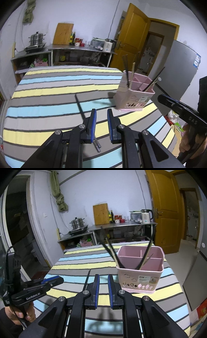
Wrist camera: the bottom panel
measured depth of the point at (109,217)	1.46 meters
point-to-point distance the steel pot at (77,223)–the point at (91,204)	0.54 meters
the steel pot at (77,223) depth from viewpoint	1.33 meters
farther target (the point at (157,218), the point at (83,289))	the point at (157,218)
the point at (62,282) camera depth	0.18 meters
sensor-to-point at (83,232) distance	1.33 meters
